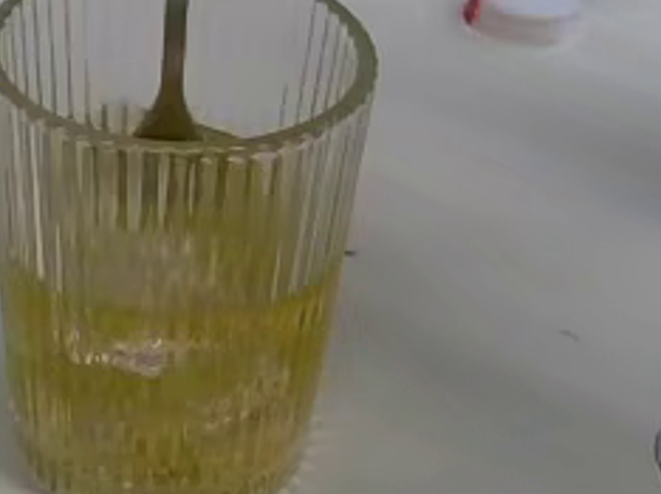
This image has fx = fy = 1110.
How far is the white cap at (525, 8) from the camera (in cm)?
39.2
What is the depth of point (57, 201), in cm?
18.4
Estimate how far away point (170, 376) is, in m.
0.207
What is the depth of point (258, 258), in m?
0.193
